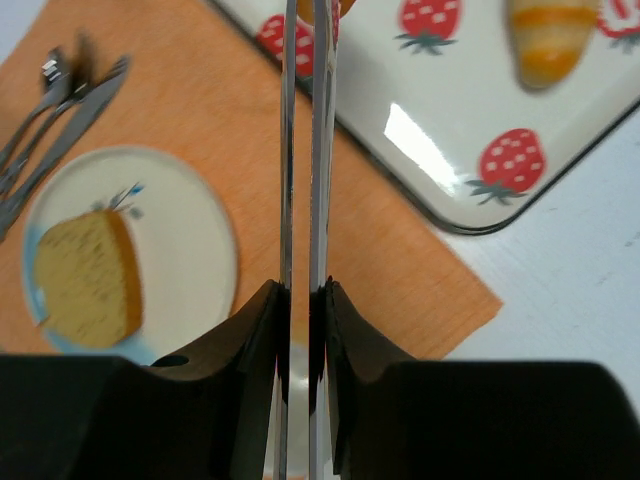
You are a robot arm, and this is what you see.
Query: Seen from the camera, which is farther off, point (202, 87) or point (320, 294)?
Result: I think point (202, 87).
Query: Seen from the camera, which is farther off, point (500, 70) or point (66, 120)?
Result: I think point (66, 120).
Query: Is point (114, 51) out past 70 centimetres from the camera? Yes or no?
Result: no
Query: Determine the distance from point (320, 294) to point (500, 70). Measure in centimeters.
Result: Looks like 26.2 centimetres.
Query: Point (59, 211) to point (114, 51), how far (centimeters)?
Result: Around 15.2 centimetres, point to point.
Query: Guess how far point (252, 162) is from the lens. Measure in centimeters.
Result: Looks like 32.4 centimetres.
